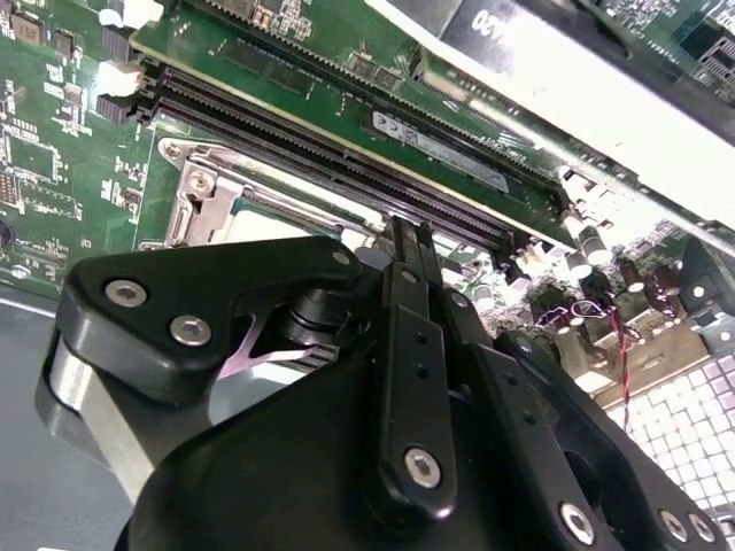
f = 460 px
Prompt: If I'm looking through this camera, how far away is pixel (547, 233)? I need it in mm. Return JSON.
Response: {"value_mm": 137}

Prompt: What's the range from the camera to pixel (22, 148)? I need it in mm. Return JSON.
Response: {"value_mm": 160}

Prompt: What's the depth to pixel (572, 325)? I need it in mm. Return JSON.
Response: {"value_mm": 203}

